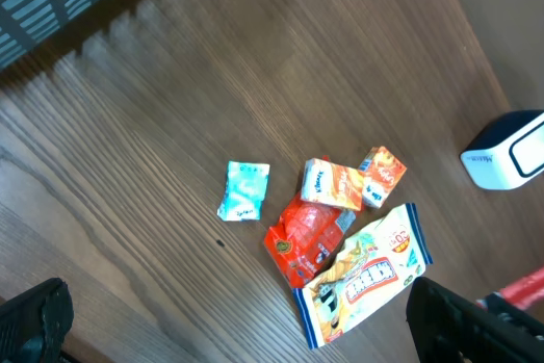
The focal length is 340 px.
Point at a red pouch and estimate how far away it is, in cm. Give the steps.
Position in the image: (303, 238)
Opposite edges: (280, 218), (329, 254)
Size in the image = √((329 - 280)² + (254 - 218)²) = 61 px
True size ≈ 8.1 cm
Depth = focal length × true size / size in the image = 340 × 8.1 / 61 = 45.1 cm
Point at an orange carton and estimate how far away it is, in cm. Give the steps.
Position in the image: (383, 170)
Opposite edges: (360, 165), (392, 188)
Size in the image = √((392 - 360)² + (188 - 165)²) = 39 px
True size ≈ 5.5 cm
Depth = focal length × true size / size in the image = 340 × 5.5 / 39 = 47.9 cm
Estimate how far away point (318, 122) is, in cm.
45.9
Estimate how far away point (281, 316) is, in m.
0.475
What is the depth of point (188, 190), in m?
0.411
